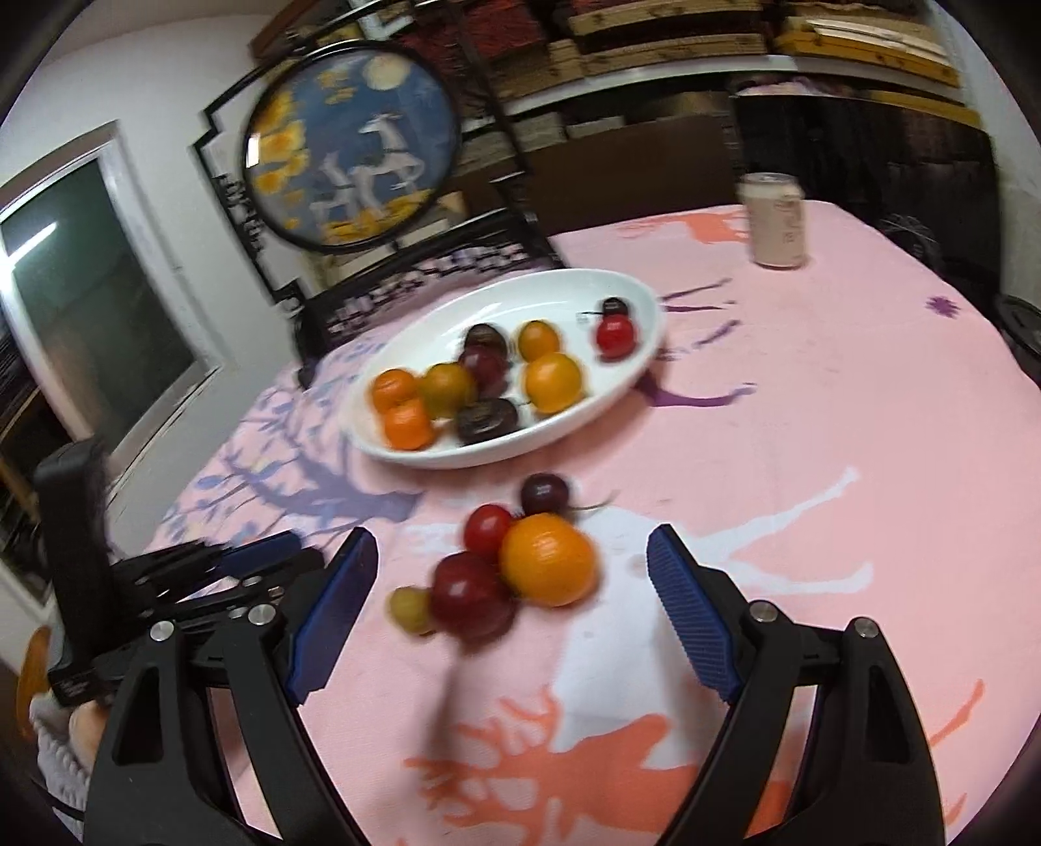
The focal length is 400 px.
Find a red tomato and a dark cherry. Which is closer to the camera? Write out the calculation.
Red tomato: pixel (616, 333), depth: about 25.8 cm
Dark cherry: pixel (544, 492), depth: about 18.0 cm
Depths: 18.0 < 25.8
Closer to the camera: dark cherry
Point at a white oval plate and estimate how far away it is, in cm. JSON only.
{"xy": [551, 295], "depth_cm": 37.1}
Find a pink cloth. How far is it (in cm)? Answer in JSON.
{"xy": [837, 436], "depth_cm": 16.0}
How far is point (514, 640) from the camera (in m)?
0.155
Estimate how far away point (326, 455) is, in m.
0.328
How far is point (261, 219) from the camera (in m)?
0.408
